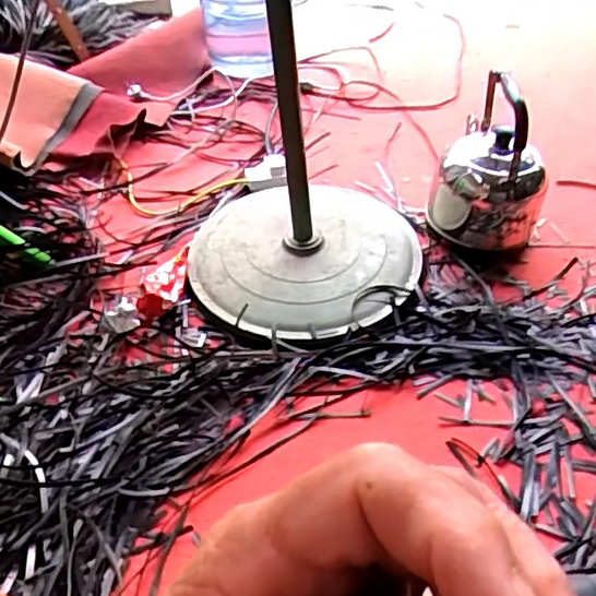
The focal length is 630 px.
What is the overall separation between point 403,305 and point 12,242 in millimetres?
731

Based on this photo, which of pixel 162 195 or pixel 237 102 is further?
pixel 237 102

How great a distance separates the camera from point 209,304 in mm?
1124

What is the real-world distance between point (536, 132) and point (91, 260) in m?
1.054

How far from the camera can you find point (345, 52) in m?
1.953

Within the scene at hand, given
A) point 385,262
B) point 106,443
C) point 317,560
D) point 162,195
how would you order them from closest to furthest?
point 317,560 < point 106,443 < point 385,262 < point 162,195

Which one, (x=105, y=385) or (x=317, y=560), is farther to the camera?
(x=105, y=385)

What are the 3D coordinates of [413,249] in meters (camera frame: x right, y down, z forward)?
(0.216, -0.091, 1.191)

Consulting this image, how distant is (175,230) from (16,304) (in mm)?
328

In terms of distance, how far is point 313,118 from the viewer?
1.627 m

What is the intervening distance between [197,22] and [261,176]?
61.9 cm

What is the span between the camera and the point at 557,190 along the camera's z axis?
1385 millimetres

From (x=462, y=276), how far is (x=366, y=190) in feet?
1.092

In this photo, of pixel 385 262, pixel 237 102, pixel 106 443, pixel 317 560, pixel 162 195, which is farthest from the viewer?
pixel 237 102

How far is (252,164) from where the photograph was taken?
1.437 metres

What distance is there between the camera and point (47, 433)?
3.013 feet

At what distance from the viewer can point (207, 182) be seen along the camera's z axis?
4.592 ft

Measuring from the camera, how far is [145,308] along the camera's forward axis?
1.062 m

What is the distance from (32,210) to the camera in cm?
128.5

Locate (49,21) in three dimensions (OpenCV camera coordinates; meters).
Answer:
(-0.685, -0.763, 1.750)

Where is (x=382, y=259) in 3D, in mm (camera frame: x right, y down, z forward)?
(155, -71, 1166)

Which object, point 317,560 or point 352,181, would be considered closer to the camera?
point 317,560
